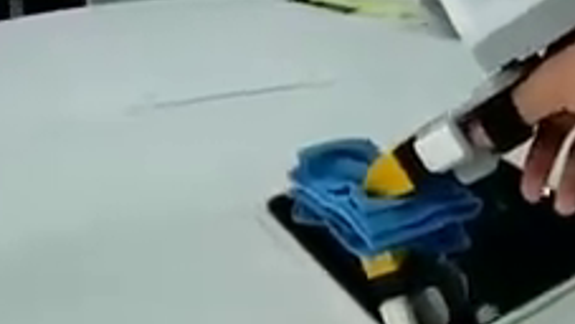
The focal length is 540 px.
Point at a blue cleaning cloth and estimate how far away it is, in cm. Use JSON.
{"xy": [429, 218], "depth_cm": 32.4}
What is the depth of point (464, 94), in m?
0.614
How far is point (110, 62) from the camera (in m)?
0.612
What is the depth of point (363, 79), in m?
0.614
